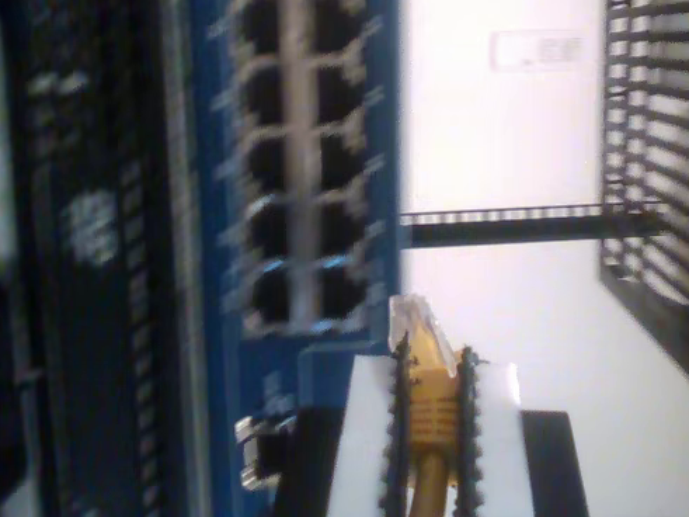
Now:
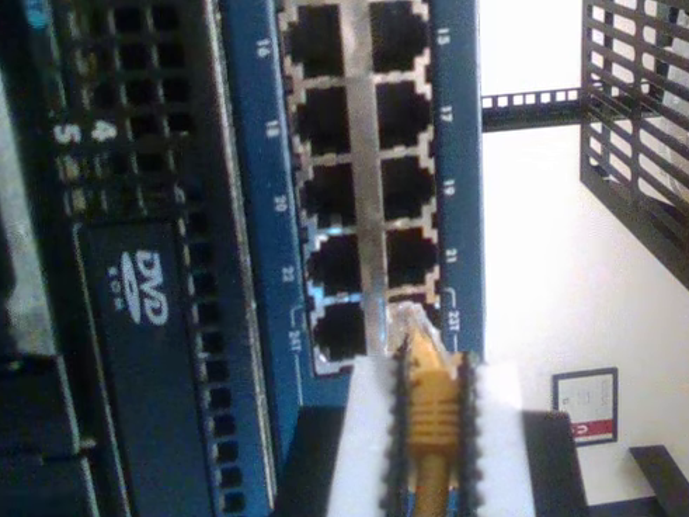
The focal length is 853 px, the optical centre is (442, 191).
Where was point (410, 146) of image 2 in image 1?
[337, 126]
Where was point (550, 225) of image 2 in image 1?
[600, 362]
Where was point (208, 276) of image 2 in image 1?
[152, 223]
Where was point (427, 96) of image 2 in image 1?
[352, 82]
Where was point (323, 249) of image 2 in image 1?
[257, 216]
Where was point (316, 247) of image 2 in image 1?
[251, 214]
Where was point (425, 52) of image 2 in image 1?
[355, 42]
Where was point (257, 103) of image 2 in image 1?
[206, 78]
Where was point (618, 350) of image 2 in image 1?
[671, 502]
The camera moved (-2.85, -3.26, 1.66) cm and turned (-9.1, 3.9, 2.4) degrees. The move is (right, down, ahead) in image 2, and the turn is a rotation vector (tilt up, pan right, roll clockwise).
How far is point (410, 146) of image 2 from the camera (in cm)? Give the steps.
Same point in image 1: (337, 126)
Lens distortion: small
Corrected for the turn = (337, 126) rotated by (9.1, -3.9, -2.4) degrees = (268, -9)
Disparity in y = -9 − 146 = -155 px
Pixels from centre = -9 − 191 = -200 px
Depth = (focal length × move down − pixels from centre × move ahead) ÷ disparity = (853 × (-3.26) − (-200) × 1.66) ÷ (-155) = (-2780.78 − (-332)) ÷ (-155) = -2448.78 ÷ (-155) = 15.8 cm
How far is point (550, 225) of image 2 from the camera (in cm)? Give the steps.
Same point in image 1: (600, 362)
Lens distortion: small
Corrected for the turn = (600, 362) rotated by (9.1, -3.9, -2.4) degrees = (542, 218)
Disparity in x = 542 − 550 = -8 px, too small to triangulate
Depth ≈ 342.0 cm
